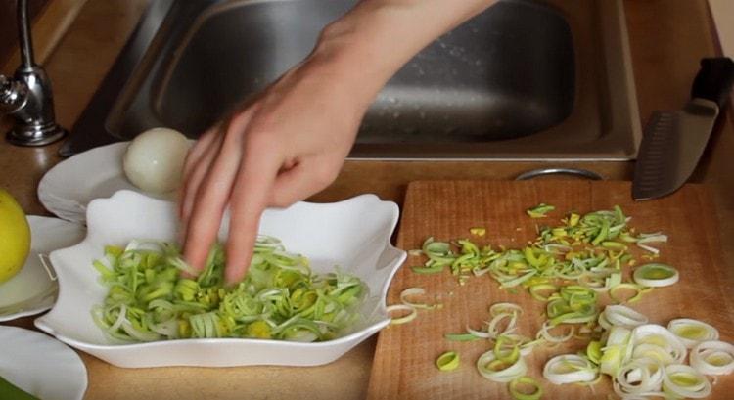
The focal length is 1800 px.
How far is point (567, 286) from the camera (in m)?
1.180
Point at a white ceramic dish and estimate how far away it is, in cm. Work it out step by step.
Position in the image: (297, 232)
Opposite edges: (35, 323), (402, 261)
Apparent span = √((402 - 35)² + (323 - 261)²) = 372 px
Physical span ≈ 24.5 cm
Depth = focal length × physical span / apparent span = 1800 × 24.5 / 372 = 118.5 cm
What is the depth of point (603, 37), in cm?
159.1
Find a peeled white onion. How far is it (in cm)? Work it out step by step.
Position in the image: (156, 159)
Opposite edges: (137, 186), (177, 131)
Apparent span = √((177 - 137)² + (186 - 131)²) = 68 px
Physical span ≈ 4.9 cm
Depth = focal length × physical span / apparent span = 1800 × 4.9 / 68 = 129.7 cm
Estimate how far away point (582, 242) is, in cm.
123.4
